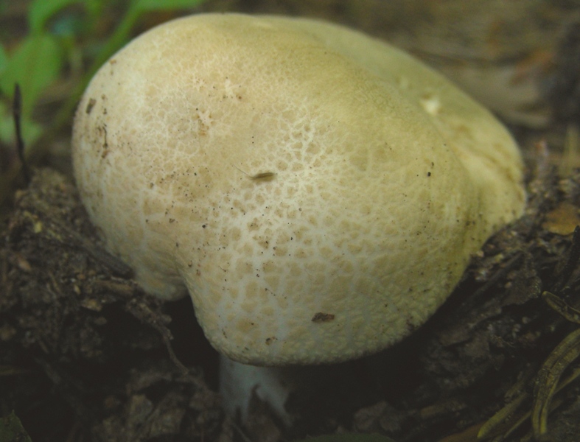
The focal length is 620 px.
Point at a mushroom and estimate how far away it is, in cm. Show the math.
Pixel: (290, 183)
Endpoints: (76, 128), (492, 231)
Apparent size = sqrt((492 - 76)**2 + (231 - 128)**2) = 429 px
Physical size ~ 7.4 cm
Distance = focal length * physical size / apparent size = 620 * 7.4 / 429 = 10.7 cm
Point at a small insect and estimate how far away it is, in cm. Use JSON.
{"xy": [259, 175], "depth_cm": 10.3}
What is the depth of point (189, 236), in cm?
10.5
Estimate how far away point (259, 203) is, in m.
0.102
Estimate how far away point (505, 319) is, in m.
0.112
